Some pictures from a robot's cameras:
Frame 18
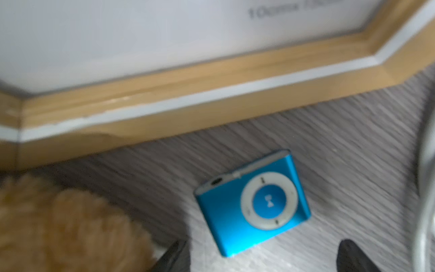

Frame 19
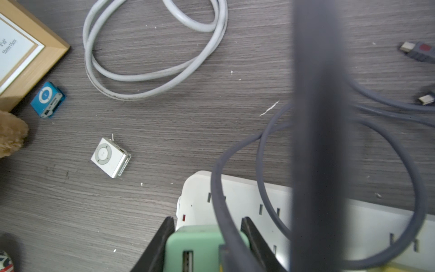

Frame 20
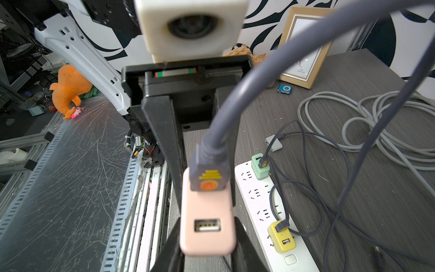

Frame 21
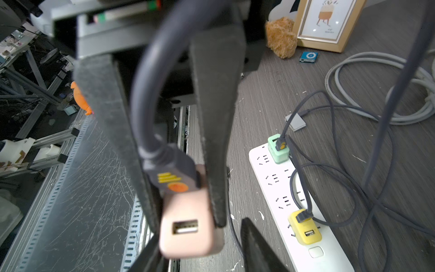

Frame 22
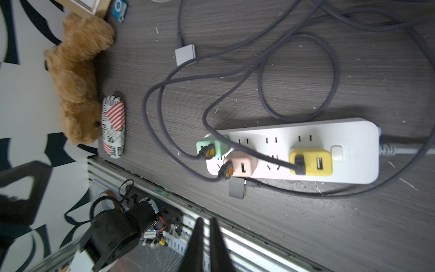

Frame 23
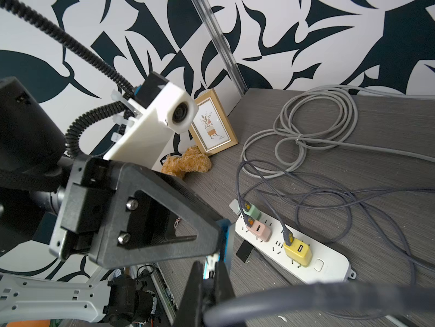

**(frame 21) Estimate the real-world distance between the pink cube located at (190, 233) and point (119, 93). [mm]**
65

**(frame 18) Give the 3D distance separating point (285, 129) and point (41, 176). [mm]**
91

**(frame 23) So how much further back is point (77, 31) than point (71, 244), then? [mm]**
348

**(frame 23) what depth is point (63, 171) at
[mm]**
154

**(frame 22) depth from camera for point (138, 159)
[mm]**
419

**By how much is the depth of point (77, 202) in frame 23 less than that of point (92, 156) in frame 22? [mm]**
441

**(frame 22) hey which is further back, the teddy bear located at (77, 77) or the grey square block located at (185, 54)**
teddy bear

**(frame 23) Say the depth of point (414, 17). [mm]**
359

